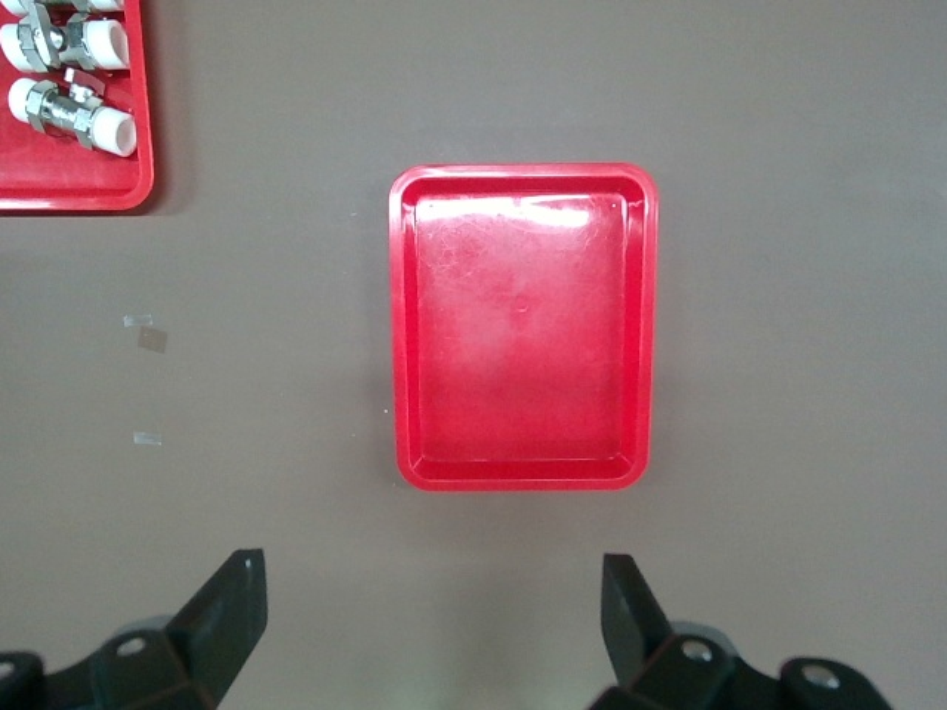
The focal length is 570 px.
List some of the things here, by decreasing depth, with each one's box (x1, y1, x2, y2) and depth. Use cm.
- red plastic tray: [389, 164, 658, 491], 60.0 cm
- red plastic tray: [0, 0, 154, 212], 58.2 cm
- metal valve: [9, 68, 136, 157], 53.0 cm
- metal valve: [0, 0, 129, 72], 51.3 cm

